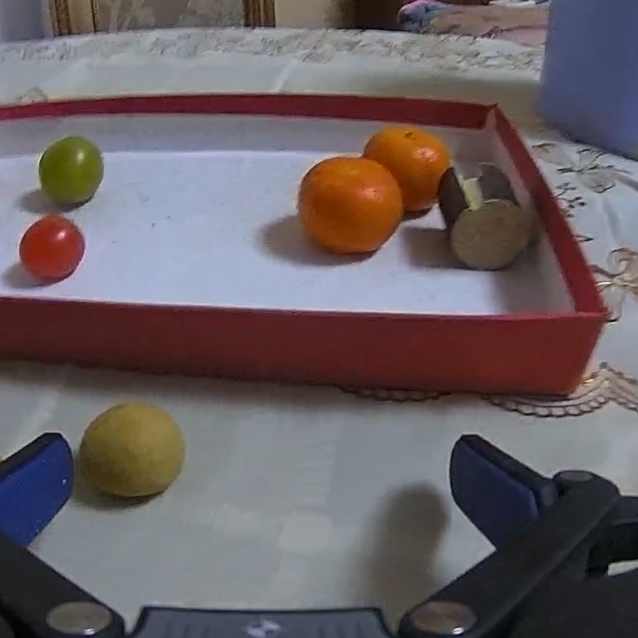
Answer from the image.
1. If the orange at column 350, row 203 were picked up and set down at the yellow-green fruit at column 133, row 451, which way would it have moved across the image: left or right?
left
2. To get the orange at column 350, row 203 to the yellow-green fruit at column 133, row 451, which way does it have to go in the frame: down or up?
down
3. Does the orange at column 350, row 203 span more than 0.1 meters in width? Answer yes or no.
no
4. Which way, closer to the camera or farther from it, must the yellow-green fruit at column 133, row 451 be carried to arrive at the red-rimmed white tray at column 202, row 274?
farther
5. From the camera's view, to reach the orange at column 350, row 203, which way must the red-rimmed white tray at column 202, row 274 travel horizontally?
right
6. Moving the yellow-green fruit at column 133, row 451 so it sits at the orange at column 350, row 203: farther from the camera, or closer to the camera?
farther
